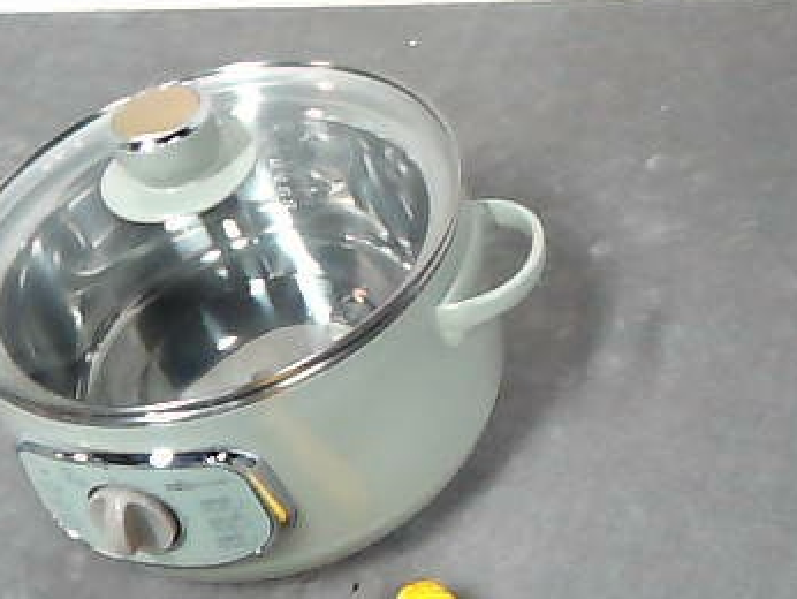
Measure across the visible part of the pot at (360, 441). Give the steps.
Real span ~ 21.9 cm
Edges: (147, 87), (381, 537)
Span in the image = sqrt((381 - 147)**2 + (537 - 87)**2) = 507 px
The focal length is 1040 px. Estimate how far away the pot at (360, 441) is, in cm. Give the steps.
Distance from the camera = focal length * real span / span in the image = 1040 * 21.9 / 507 = 44.9 cm
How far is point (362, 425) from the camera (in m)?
0.424
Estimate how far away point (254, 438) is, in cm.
40.4
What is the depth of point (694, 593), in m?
0.454
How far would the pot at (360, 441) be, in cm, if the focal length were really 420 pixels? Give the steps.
Distance from the camera = focal length * real span / span in the image = 420 * 21.9 / 507 = 18.1 cm
